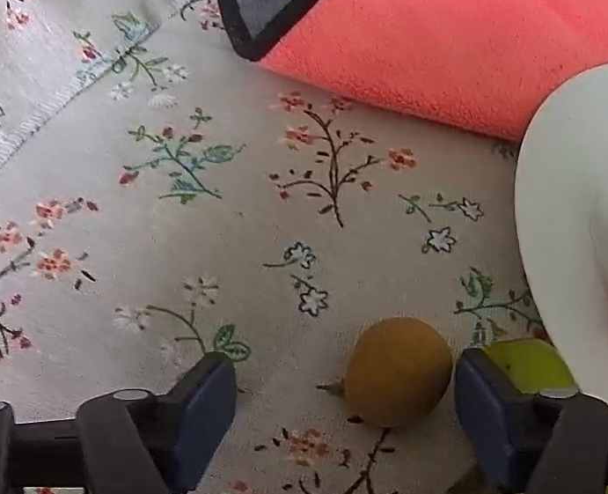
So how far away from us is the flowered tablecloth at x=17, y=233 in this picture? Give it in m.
I'd say 0.195 meters.
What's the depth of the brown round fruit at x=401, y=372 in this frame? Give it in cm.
The brown round fruit at x=401, y=372 sits about 16.3 centimeters away.
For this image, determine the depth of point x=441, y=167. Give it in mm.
Roughly 227 millimeters.
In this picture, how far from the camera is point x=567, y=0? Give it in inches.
Approximately 10.3 inches.
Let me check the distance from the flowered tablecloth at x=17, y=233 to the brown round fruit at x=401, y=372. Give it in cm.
roughly 12.5 centimeters
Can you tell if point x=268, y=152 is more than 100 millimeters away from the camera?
yes
